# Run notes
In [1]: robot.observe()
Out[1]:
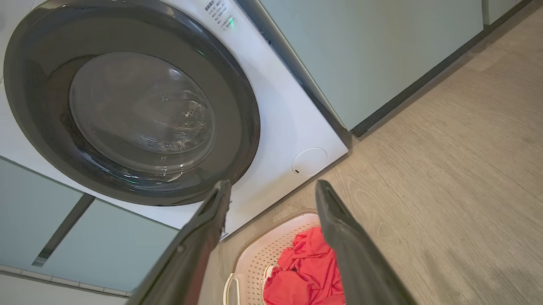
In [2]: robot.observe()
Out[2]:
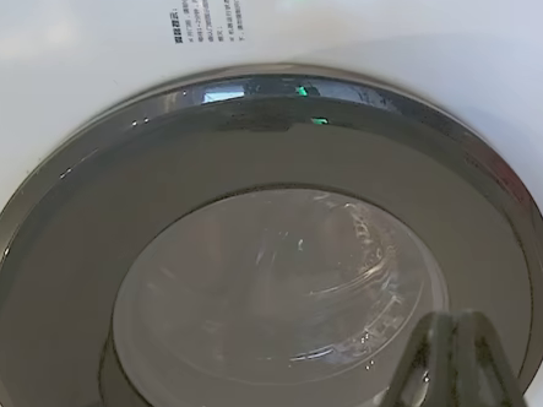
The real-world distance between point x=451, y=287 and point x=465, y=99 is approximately 0.172 m.
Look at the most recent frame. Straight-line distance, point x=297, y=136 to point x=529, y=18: 0.203 m.
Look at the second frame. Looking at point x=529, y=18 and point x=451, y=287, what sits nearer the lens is point x=529, y=18.
